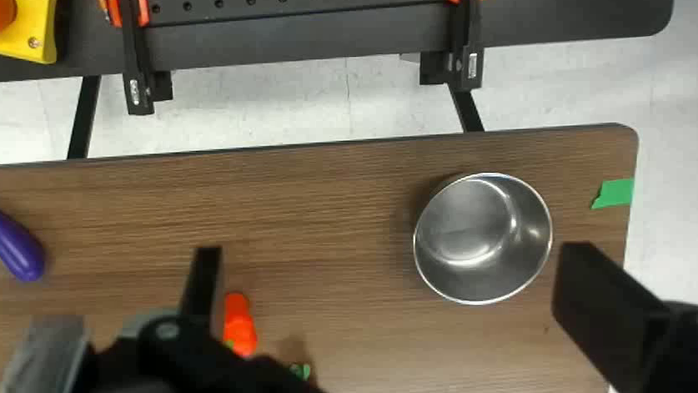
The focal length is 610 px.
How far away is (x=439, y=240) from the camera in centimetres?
58.0

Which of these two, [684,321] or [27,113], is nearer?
[684,321]

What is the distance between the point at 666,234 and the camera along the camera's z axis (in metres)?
1.386

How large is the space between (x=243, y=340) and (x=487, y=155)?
271mm

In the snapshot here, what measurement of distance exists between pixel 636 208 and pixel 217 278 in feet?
4.517

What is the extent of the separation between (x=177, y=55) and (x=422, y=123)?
2.637 feet

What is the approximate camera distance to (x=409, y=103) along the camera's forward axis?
123.8 centimetres

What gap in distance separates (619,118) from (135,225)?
42.07 inches

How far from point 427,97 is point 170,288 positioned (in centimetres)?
79.6

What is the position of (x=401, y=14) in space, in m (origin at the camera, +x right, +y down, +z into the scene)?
(0.042, -0.151, 0.516)

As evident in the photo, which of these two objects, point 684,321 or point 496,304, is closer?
point 684,321

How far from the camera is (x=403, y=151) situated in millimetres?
556

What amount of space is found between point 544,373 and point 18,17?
582 millimetres

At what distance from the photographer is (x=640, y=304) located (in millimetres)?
135

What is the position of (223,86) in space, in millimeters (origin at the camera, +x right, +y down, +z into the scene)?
(-247, -217, 1187)

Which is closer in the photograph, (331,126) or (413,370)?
(413,370)

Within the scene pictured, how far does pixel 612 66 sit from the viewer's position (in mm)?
1267

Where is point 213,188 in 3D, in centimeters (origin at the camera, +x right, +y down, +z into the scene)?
(-12.3, -0.8, 54.6)

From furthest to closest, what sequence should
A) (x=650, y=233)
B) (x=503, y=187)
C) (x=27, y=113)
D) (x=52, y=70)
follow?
(x=650, y=233) → (x=27, y=113) → (x=503, y=187) → (x=52, y=70)

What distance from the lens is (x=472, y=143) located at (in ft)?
1.841

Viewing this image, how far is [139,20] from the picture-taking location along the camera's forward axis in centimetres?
48.5

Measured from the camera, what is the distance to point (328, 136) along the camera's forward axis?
1.240m

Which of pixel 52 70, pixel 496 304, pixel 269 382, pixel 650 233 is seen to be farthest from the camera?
pixel 650 233
